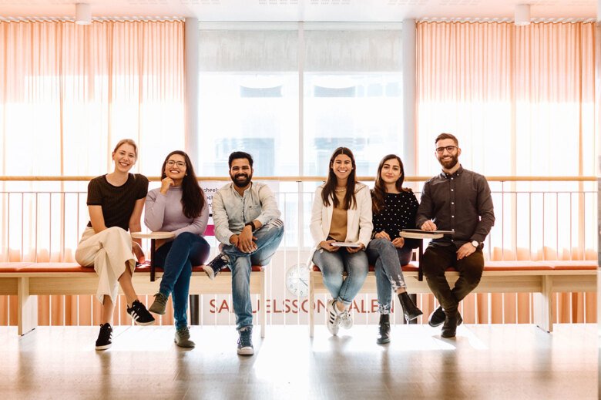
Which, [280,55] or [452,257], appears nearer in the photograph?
[452,257]

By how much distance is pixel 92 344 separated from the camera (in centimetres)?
352

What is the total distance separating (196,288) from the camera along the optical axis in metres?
3.81

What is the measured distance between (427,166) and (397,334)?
9.62 ft

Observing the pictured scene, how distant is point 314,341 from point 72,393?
154cm

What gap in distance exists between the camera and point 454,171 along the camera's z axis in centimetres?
393

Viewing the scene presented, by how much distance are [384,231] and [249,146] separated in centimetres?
307

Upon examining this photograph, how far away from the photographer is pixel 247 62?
645cm

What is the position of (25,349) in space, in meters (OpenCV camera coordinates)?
(-1.73, 0.94, 3.42)

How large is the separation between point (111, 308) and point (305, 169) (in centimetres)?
341

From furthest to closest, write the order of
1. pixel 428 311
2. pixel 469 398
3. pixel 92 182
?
1. pixel 428 311
2. pixel 92 182
3. pixel 469 398

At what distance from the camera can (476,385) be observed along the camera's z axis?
2703mm

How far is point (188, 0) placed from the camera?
568 centimetres

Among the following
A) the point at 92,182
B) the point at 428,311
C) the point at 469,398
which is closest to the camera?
the point at 469,398

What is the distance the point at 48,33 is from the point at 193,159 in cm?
219

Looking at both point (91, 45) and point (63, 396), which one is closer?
point (63, 396)

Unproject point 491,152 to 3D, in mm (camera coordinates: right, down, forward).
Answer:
(2207, -542, 6277)

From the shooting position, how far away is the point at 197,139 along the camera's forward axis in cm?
623

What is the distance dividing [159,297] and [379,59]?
169 inches

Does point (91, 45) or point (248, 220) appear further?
point (91, 45)

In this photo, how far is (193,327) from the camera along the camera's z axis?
400 cm

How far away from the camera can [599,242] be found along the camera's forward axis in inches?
53.6

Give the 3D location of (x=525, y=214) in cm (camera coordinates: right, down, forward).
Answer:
(257, 17, 621)
